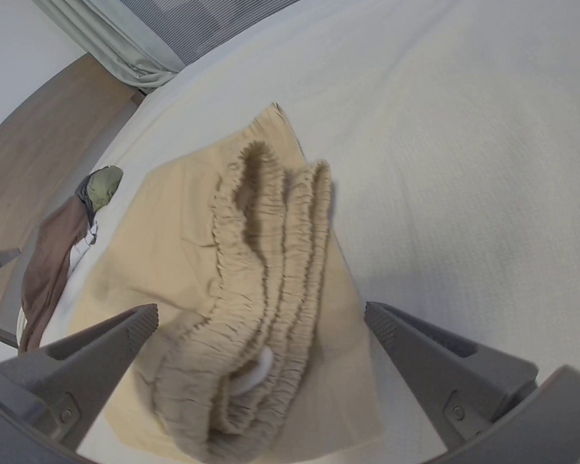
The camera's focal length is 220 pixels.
Question: How far is the point at (137, 239) from where the picture was taken?
Answer: 7.1 inches

Question: How far is the point at (356, 300) from where the picture was taken?
Answer: 4.0 inches

Question: How far is the point at (307, 356) from where the picture was taken?
Answer: 3.8 inches

Question: How far is the point at (82, 98) from where the picture was taken?
Answer: 26.4 inches

Question: How far is the point at (312, 99) from where the picture was taken?
Answer: 7.5 inches

Question: How far is the point at (344, 316) from where the picture was taken?
Answer: 4.0 inches

Question: please estimate depth for the point at (304, 363)
Answer: 3.7 inches

Question: Work out how far the point at (312, 99) is from the point at (307, 356).
Answer: 8.1 inches

